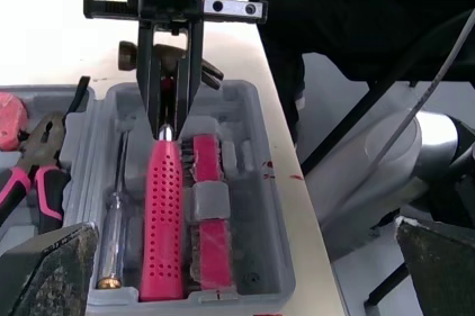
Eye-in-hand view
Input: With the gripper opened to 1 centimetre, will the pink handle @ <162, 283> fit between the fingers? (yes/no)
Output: no
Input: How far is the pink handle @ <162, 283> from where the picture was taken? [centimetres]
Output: 23.4 centimetres
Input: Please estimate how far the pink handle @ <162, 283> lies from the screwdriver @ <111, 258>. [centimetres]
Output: 3.5 centimetres
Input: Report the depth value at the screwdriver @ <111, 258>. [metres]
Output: 0.249 metres
